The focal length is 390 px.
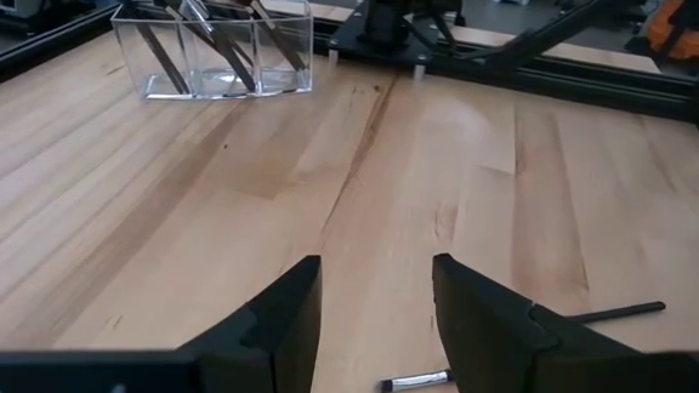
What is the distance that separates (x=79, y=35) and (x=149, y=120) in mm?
229

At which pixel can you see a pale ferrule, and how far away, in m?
(419, 382), 0.209 m

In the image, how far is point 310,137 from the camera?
0.373 meters

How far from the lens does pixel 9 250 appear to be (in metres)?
0.255

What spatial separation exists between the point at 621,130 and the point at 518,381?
45.4 cm

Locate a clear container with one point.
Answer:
[212,46]

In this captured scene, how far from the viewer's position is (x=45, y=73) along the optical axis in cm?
43.3

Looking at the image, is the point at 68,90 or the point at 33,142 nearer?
the point at 33,142

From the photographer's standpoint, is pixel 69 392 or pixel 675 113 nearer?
pixel 69 392

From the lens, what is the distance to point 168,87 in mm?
403

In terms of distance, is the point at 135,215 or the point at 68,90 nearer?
the point at 135,215

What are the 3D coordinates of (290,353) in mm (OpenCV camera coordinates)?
(-10, 28, 68)

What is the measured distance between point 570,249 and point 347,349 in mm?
185

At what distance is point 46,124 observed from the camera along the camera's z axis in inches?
14.25

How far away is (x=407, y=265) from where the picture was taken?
0.269m

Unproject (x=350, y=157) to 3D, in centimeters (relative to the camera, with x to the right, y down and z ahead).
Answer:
(0.0, -3.5, 35.4)

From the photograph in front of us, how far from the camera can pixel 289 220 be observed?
11.50 inches

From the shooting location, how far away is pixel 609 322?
0.246m

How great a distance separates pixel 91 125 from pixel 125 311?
0.221 m
